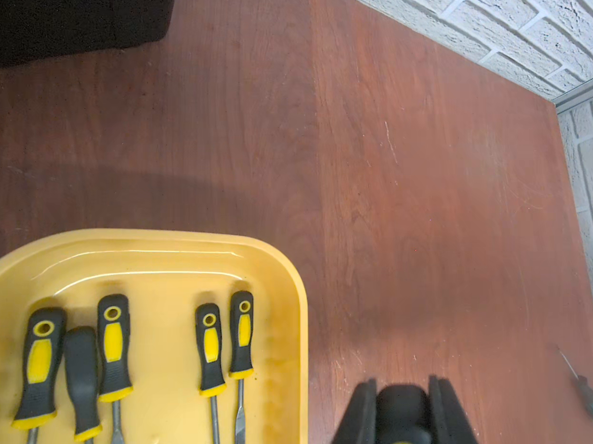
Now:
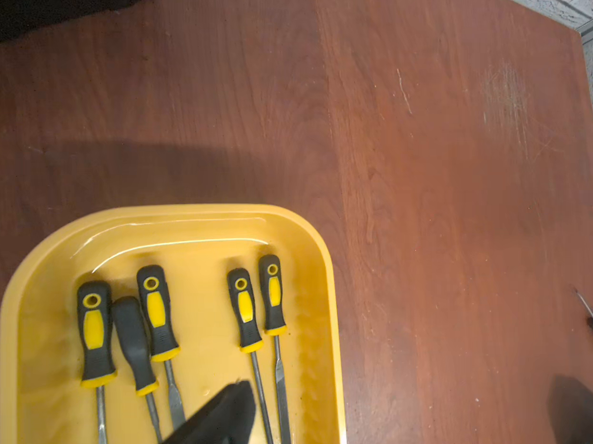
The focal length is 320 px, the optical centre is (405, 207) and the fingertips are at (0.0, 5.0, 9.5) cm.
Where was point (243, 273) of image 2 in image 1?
[213, 309]
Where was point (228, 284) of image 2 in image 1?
[195, 319]
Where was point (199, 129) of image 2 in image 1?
[186, 161]
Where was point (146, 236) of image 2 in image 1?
[115, 263]
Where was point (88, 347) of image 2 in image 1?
[29, 381]
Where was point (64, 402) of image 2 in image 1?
out of view
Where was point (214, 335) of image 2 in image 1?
[173, 375]
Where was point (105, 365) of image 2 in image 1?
[45, 404]
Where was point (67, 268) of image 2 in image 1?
[23, 291]
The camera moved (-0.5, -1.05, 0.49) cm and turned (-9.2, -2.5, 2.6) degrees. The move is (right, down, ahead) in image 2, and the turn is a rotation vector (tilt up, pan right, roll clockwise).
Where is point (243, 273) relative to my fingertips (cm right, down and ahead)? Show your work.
Same point in image 1: (213, 309)
Lens distortion: small, but non-square pixels can throw off triangulation
Estimated depth ≈ 25.3 cm
Right of the camera ≈ -12.8 cm
Down from the camera ≈ 4.9 cm
Offset = (right, down, depth) - fingertips = (-12.8, 4.9, 25.3) - (0.0, 5.0, 9.5) = (-12.8, -0.1, 15.8) cm
Would the fingertips close on that exact spot? no
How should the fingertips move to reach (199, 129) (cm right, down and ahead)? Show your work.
Same point in image 1: (186, 161)
Lens distortion: small, but non-square pixels can throw off triangulation
Estimated depth ≈ 26.3 cm
Right of the camera ≈ -17.0 cm
Down from the camera ≈ -6.1 cm
Offset = (right, down, depth) - fingertips = (-17.0, -6.1, 26.3) - (0.0, 5.0, 9.5) = (-17.0, -11.1, 16.8) cm
Would the fingertips close on that exact spot? no
